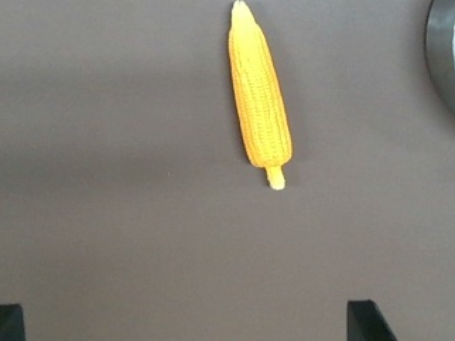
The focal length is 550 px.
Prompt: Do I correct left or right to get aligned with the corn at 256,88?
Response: right

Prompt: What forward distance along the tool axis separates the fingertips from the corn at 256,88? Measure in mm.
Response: 412 mm

